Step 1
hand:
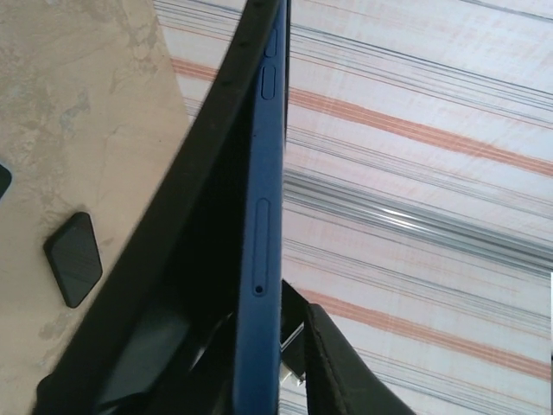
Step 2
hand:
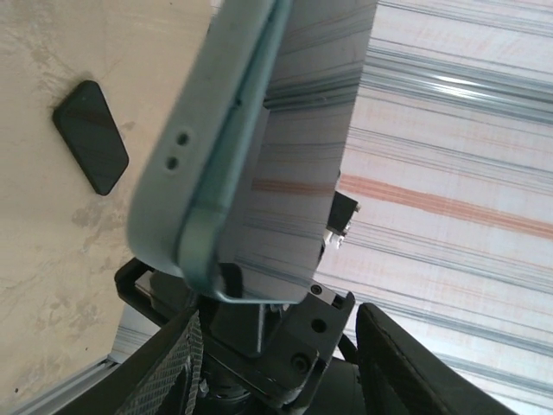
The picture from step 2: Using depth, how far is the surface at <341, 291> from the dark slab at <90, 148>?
51 cm.

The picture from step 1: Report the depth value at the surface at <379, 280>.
79 cm.

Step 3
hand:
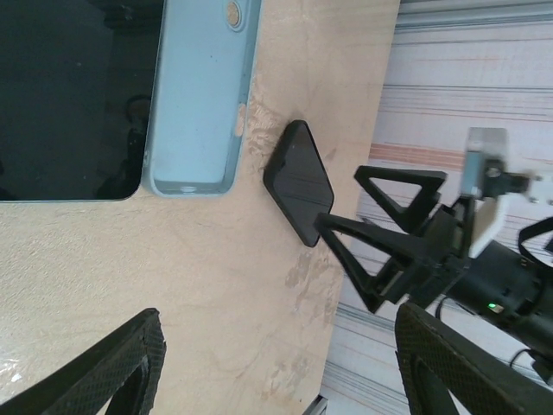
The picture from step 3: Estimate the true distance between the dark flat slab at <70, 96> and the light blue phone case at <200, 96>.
8 cm.

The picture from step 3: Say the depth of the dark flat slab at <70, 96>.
14 cm.

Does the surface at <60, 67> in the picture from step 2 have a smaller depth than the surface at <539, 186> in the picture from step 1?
Yes.

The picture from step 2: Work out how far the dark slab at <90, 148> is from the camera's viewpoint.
41 cm.

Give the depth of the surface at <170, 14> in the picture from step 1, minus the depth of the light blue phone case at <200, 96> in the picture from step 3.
29 cm.

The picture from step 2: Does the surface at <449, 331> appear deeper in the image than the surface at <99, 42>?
Yes.

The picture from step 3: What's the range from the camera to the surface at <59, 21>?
13 cm.

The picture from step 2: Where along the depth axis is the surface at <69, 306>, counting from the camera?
46 cm.

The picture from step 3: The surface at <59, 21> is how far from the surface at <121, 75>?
3 cm.

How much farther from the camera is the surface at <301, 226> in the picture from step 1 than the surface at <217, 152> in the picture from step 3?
61 cm.

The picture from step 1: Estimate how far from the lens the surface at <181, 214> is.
7 cm.

